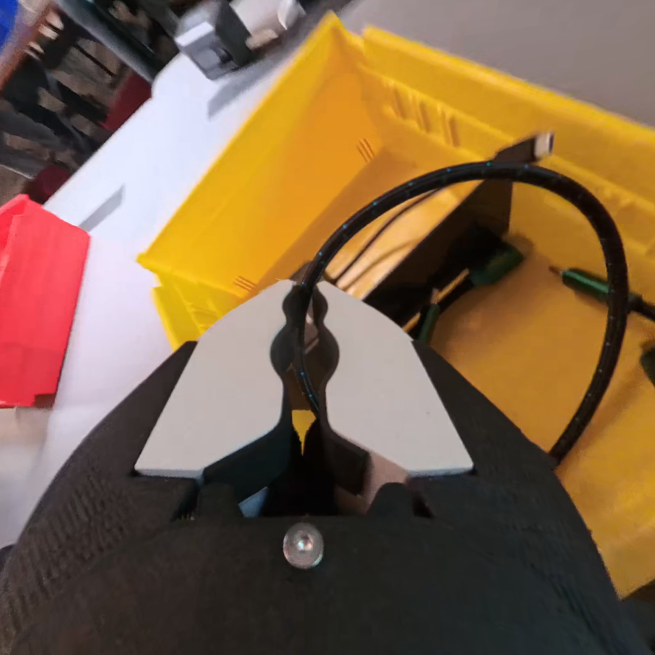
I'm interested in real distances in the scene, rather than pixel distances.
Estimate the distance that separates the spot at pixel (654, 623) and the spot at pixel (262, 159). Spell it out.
three hundred twenty-four millimetres
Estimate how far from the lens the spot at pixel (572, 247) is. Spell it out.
one hundred eighty-six millimetres
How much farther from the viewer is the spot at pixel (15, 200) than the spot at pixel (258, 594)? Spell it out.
four hundred twenty-six millimetres
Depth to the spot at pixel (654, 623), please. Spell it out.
one hundred sixty-six millimetres
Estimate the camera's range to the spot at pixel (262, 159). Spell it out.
two hundred forty millimetres
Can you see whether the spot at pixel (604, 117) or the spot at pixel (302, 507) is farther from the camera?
the spot at pixel (302, 507)
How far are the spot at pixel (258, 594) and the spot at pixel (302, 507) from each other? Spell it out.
one hundred seventy-two millimetres
